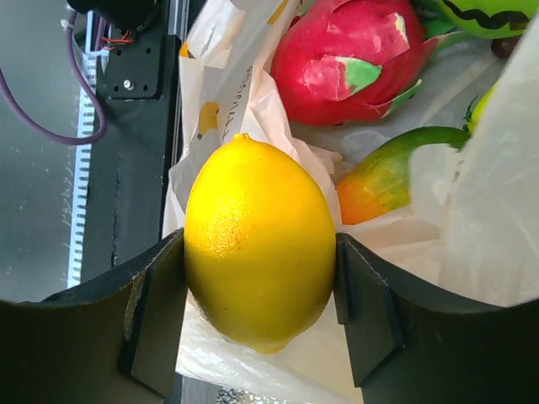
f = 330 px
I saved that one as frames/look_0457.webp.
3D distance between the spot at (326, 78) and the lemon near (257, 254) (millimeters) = 145
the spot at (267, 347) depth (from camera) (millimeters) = 127
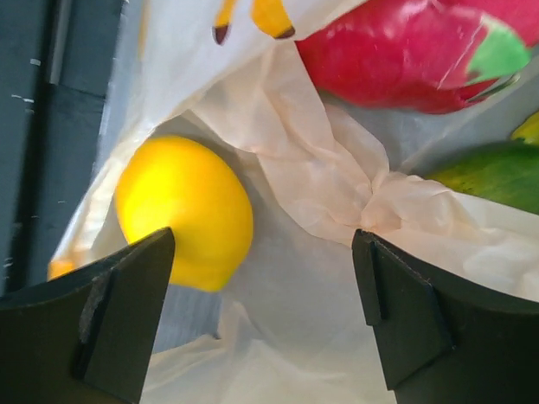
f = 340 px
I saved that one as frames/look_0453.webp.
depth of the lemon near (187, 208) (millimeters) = 157
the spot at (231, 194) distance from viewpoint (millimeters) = 172
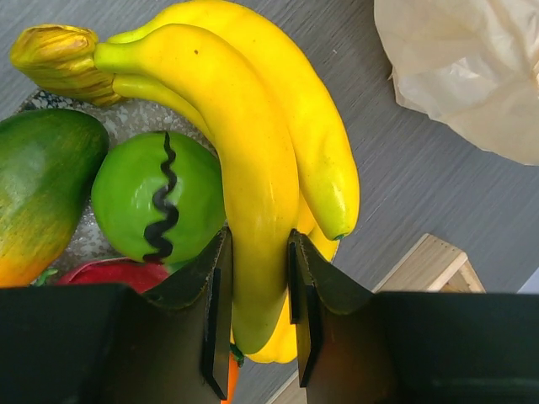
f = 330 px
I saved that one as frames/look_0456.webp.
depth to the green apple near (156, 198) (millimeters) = 171
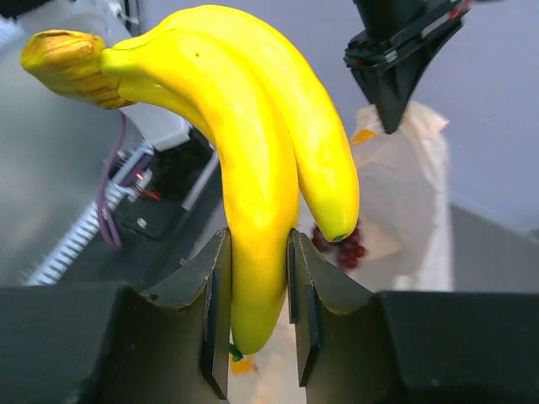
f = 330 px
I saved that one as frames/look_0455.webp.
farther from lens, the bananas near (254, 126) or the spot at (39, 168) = spot at (39, 168)
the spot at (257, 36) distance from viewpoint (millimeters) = 163
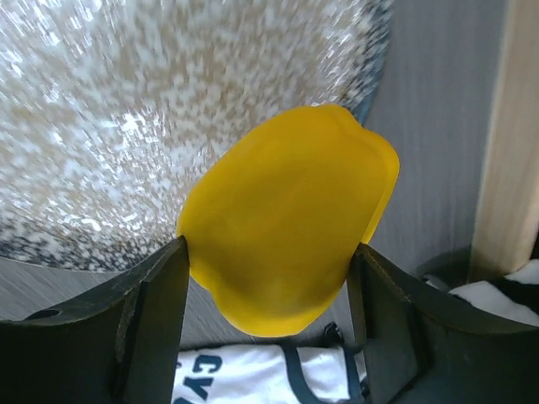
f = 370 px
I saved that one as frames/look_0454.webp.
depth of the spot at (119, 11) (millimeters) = 170
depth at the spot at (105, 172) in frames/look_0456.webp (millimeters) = 178
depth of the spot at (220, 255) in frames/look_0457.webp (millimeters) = 116
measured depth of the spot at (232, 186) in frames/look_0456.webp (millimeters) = 138
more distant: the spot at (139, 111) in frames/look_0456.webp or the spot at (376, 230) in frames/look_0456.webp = spot at (376, 230) in frames/look_0456.webp
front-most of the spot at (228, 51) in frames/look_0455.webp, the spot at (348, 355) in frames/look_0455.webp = spot at (348, 355) in frames/look_0455.webp
